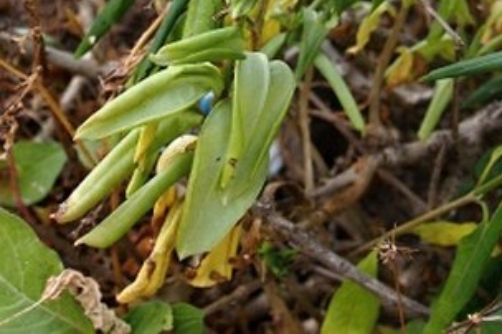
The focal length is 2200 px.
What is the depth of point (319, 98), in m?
0.87
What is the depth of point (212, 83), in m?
0.63
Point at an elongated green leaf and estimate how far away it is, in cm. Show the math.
Pixel: (233, 152)
Edges: (184, 257), (273, 62)
Size in pixels = √((273 - 184)² + (257 - 62)²) = 214 px
True size ≈ 6.1 cm
Depth = focal length · true size / size in pixels = 2200 · 6.1 / 214 = 62.7 cm
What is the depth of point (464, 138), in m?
0.81
